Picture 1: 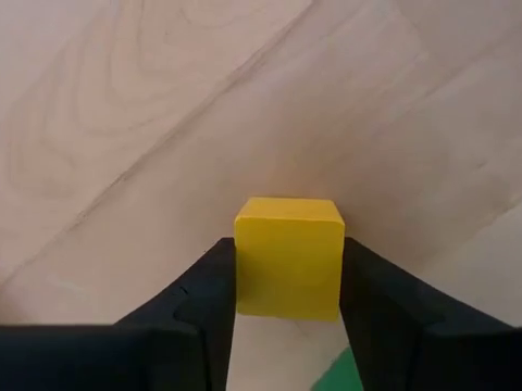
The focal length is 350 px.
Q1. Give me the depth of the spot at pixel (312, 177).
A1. approx. 12.1 centimetres

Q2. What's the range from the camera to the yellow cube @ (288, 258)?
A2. approx. 9.3 centimetres

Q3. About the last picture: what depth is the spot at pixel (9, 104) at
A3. approx. 12.8 centimetres

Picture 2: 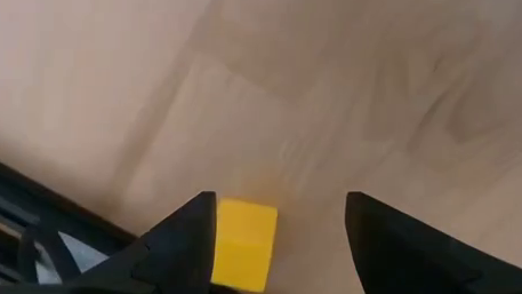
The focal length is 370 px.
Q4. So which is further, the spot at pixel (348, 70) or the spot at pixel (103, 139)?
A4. the spot at pixel (103, 139)

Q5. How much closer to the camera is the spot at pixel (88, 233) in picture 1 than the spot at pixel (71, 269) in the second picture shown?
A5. 5.4 centimetres

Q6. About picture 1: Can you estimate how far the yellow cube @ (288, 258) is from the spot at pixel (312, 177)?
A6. approx. 3.8 centimetres

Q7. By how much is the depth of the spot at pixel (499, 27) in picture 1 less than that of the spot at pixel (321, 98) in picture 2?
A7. 5.0 centimetres

